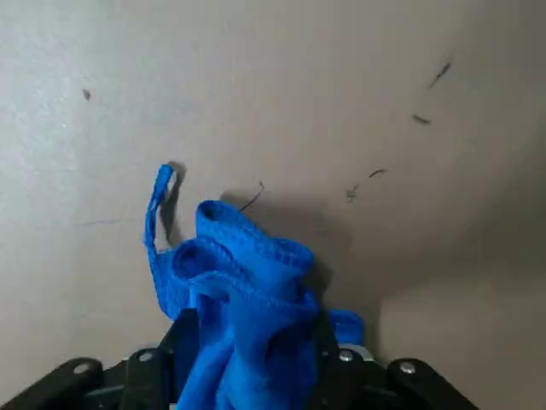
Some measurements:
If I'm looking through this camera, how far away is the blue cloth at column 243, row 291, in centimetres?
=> About 12.4 centimetres from the camera.
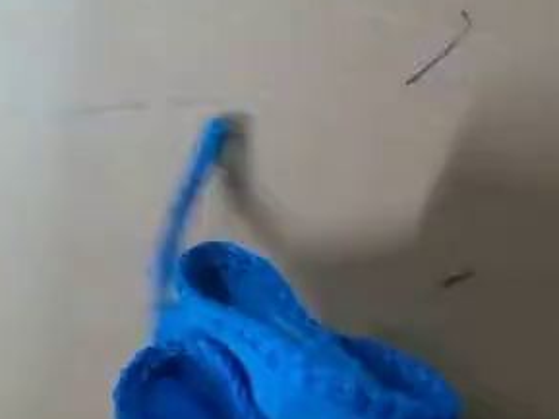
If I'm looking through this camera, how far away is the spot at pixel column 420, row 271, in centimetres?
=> About 19.6 centimetres from the camera.
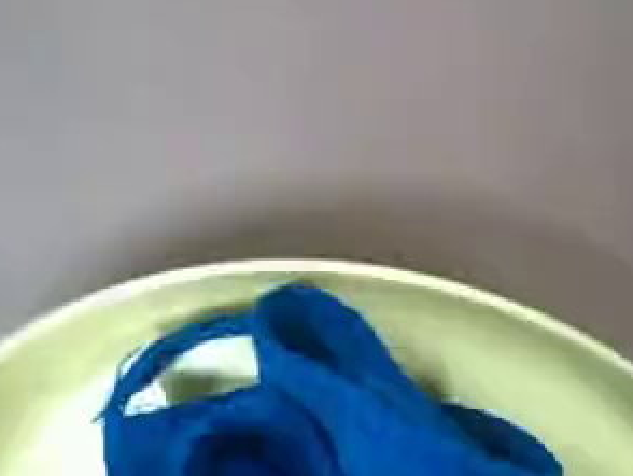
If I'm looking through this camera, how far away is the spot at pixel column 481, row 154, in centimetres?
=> About 14.0 centimetres from the camera.
